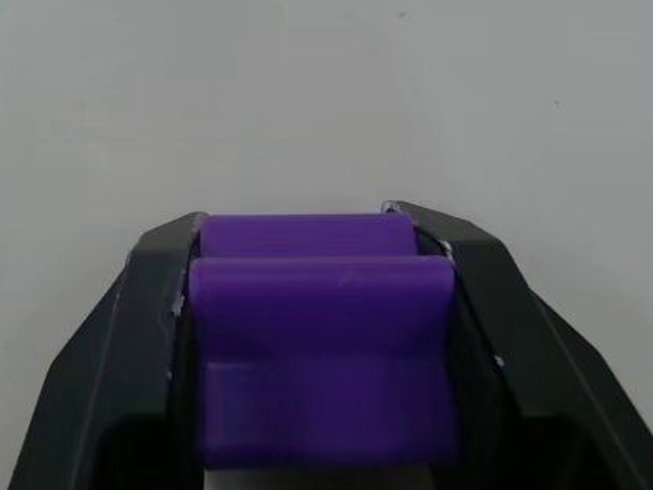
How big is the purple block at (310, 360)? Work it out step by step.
Real span ≈ 2.8 cm
Edge pixels: (200, 363), (441, 358)
Apparent span = sqrt((441 - 200)^2 + (363 - 358)^2) = 241 px
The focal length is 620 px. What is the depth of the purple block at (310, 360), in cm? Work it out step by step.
Distance from the camera = focal length * real span / apparent span = 620 * 2.8 / 241 = 7.2 cm
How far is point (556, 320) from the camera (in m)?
0.06
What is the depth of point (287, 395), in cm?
6.8
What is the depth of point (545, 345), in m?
0.06
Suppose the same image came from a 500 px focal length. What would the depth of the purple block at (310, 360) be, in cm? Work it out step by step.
Distance from the camera = focal length * real span / apparent span = 500 * 2.8 / 241 = 5.8 cm
